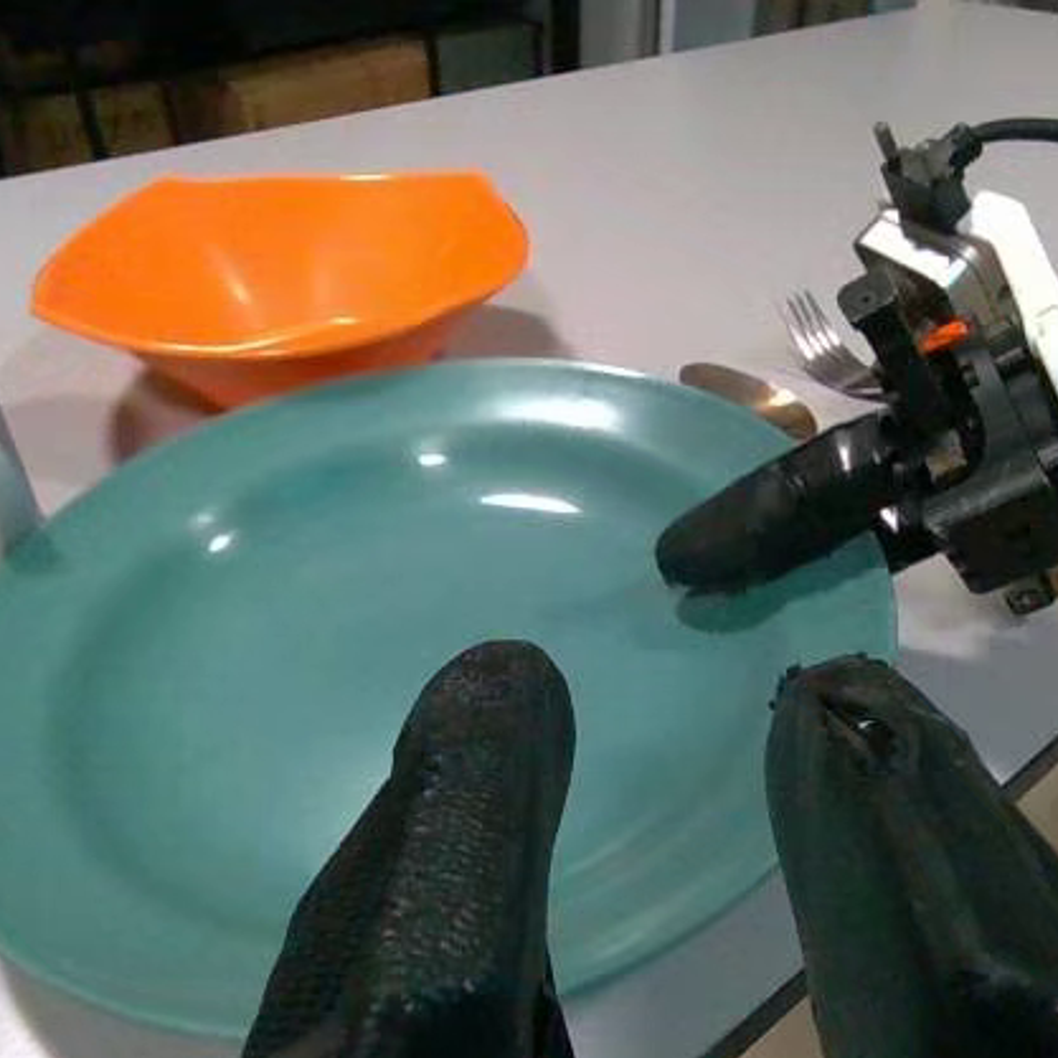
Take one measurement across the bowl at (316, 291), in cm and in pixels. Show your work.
True span: about 15.1 cm
Edges: (31, 299), (505, 286)
Apparent span = sqrt((505 - 31)^2 + (299 - 286)^2) = 474 px
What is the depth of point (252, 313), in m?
0.419
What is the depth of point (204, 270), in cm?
40.8
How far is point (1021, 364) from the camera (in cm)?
22.0
